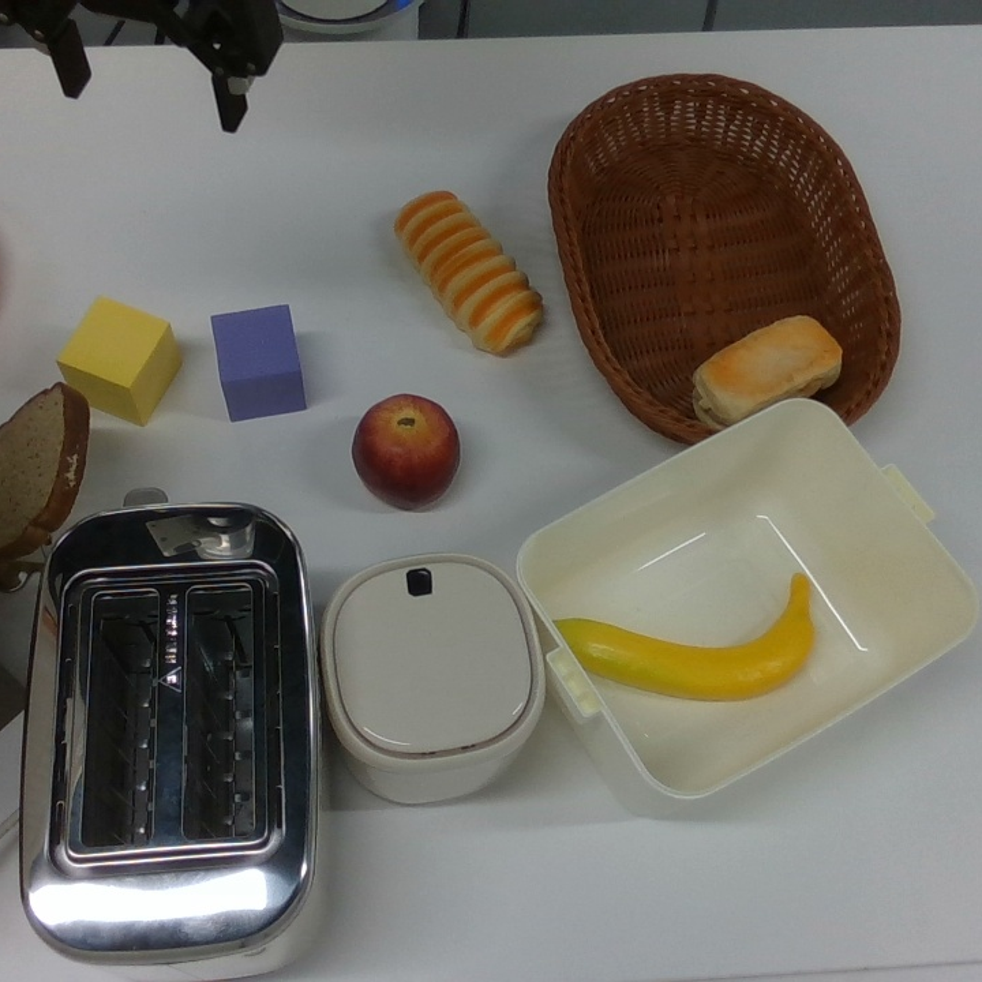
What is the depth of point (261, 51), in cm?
60.2
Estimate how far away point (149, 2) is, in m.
0.58
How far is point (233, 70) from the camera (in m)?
0.62
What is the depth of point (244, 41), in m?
0.59
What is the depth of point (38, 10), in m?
0.63
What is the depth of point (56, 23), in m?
0.62
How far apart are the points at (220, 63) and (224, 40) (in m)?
0.02
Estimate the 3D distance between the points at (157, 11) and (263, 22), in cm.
5.2
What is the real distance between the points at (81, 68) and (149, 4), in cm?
9.8
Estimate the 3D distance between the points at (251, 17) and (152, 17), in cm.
5.0
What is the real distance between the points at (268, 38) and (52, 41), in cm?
11.9
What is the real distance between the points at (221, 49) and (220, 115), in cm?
4.1
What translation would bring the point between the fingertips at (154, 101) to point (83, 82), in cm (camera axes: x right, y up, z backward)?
-4.1, 1.2, -0.6
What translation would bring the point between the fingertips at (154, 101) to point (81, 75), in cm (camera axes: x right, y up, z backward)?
-4.1, 1.5, -0.2
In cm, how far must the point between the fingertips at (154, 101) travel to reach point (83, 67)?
4.4
